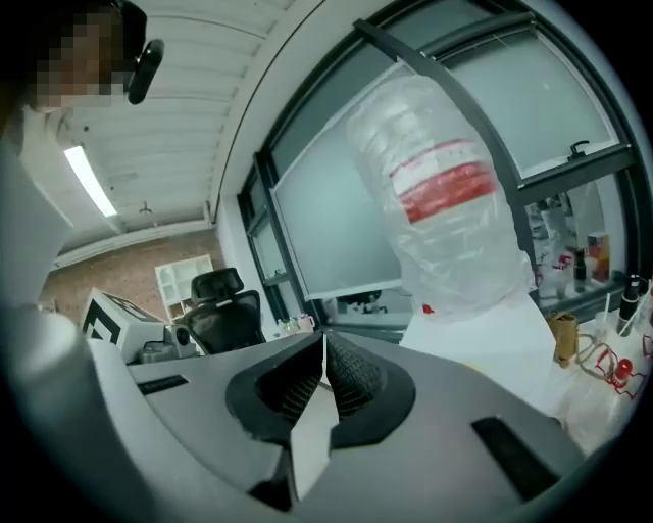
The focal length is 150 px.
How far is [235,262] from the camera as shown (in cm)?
215.3

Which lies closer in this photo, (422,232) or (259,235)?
(422,232)

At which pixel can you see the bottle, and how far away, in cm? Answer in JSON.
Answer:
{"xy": [438, 204], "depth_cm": 19.8}

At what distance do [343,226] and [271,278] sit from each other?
4.532 feet

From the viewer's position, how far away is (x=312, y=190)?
3.887ft

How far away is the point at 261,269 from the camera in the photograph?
2.222 metres

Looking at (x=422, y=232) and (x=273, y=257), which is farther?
(x=273, y=257)

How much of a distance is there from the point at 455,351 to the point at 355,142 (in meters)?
0.435

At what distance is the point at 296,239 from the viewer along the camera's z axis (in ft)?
4.912

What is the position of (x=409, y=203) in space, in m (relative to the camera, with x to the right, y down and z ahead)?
(0.138, -0.091, 0.233)

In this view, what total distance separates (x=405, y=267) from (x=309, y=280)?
1.276 m

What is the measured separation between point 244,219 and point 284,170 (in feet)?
3.949

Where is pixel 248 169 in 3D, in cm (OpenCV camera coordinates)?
(-108.3, -122.1, 180.6)

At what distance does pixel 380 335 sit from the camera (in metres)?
1.029

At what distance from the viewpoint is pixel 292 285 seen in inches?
62.05

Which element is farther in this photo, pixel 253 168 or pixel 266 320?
pixel 266 320

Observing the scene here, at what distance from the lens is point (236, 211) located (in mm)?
2210

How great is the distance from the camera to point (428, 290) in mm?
258
